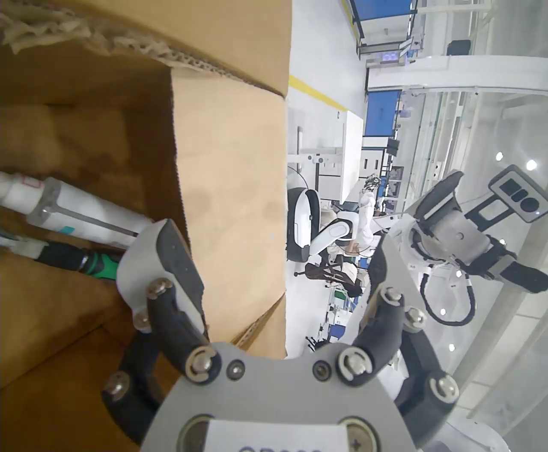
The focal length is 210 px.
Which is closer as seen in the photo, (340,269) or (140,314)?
(140,314)

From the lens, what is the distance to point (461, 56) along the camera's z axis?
4141 millimetres

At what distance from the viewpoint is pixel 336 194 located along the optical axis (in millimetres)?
3142

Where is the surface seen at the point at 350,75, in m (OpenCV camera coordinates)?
(1.358, -2.899, 3.826)

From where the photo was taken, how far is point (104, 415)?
5.27 inches

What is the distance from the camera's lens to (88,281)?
0.664ft

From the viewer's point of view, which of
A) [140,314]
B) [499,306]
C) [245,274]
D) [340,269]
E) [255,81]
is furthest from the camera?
[499,306]

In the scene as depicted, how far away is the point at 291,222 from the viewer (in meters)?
1.81

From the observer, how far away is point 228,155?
0.15 m

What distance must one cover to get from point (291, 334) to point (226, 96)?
136.18 inches

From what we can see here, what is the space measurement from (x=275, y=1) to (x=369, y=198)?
169.4cm

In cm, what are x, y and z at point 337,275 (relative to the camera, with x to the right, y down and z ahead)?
(74.1, 63.7, 260.5)

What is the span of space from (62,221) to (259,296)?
18.2 cm

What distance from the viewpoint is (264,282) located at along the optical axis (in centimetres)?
22.9

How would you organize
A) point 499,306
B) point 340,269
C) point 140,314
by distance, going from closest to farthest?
point 140,314 < point 340,269 < point 499,306

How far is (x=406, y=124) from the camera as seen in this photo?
5961 millimetres

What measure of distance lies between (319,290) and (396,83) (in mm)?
5357

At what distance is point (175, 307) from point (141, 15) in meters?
0.12

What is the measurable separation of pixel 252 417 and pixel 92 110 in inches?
10.19

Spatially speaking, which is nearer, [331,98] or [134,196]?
[134,196]

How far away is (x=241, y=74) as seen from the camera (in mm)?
134

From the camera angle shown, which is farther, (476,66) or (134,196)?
(476,66)

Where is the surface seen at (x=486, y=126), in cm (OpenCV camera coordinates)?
(551.3, -263.8, 496.3)
